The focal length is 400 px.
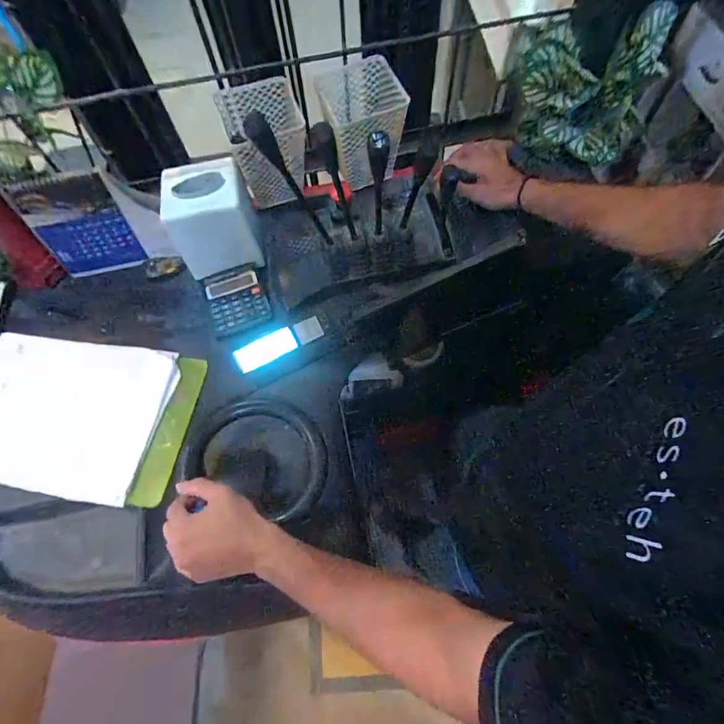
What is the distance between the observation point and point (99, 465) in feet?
1.864

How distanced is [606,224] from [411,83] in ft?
1.937

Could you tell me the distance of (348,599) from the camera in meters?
0.397

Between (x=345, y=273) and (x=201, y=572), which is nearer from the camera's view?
(x=201, y=572)

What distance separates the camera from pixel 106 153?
0.835 m

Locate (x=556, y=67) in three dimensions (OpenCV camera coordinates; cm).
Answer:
(30.7, -46.4, 62.5)

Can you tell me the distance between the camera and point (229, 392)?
64.3 cm

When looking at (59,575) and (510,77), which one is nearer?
(59,575)

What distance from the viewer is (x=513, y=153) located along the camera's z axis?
2.219 ft

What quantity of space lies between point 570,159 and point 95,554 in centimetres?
95.2

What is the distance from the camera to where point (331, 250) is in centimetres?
64.9

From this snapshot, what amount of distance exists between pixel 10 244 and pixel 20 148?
0.156 meters

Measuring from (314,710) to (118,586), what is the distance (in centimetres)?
192.0

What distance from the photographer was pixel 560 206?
0.574 m

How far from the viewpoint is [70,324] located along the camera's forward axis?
2.211 ft

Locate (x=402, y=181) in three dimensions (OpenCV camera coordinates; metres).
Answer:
(0.073, -0.328, 0.718)

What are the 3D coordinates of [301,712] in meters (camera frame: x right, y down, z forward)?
(-0.284, 1.649, 1.865)

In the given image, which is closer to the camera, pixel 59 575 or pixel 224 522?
pixel 224 522

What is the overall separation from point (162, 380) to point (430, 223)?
0.490 metres

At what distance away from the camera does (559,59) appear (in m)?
0.620

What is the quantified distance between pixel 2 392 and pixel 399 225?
686 mm

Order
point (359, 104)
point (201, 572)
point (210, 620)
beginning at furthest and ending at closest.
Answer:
point (359, 104) → point (210, 620) → point (201, 572)

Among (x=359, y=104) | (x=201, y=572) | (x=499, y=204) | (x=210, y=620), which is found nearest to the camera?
(x=201, y=572)
